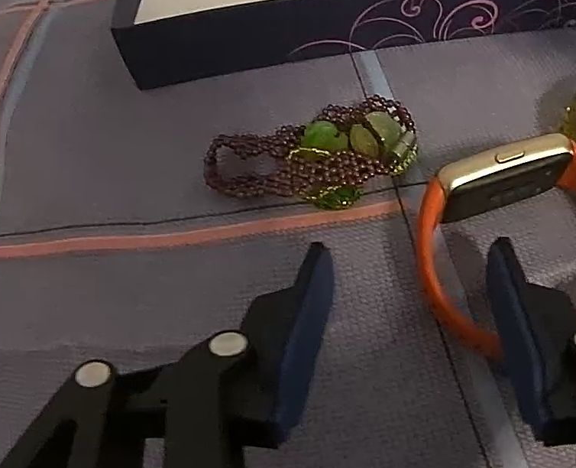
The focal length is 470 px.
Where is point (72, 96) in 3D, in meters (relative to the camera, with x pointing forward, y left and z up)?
(0.186, 0.098, 0.053)

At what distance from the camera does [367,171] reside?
13.7 cm

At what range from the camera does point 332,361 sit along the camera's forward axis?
0.123 metres

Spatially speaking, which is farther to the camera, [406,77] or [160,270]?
[406,77]

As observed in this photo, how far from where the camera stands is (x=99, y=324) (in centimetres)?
13.7

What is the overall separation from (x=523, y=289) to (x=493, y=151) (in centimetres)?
4.6

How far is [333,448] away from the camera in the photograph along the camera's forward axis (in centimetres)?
11.3

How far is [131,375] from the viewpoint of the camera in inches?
3.36

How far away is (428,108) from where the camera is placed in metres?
0.156

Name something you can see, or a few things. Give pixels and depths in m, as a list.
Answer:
- dark blue tray (428, 16): 0.158 m
- purple plaid bedsheet (24, 177): 0.169 m
- orange watch (512, 177): 0.118 m

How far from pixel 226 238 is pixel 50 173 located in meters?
0.081

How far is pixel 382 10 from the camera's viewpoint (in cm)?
15.5

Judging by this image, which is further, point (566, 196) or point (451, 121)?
point (451, 121)

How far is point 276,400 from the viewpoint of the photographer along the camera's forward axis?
7.6 cm

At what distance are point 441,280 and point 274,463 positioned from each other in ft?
0.227

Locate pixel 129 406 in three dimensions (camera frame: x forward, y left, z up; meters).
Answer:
(0.079, 0.030, -0.032)

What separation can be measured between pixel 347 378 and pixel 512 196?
72mm

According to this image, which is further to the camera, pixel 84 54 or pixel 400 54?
pixel 84 54
